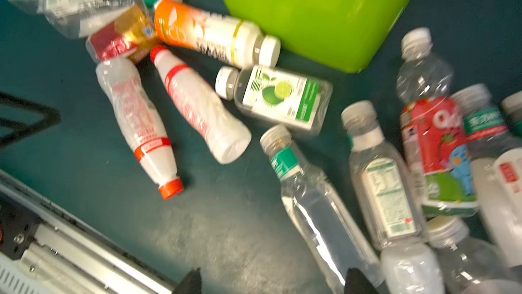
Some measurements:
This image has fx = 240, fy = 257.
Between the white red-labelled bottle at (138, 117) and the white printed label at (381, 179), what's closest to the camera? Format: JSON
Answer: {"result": "white printed label"}
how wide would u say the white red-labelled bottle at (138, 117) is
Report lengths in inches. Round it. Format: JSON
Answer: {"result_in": 2}
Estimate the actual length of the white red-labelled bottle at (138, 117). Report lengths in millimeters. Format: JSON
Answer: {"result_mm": 206}
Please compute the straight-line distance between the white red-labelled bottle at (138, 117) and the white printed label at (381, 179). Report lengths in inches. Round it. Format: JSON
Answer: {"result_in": 13}
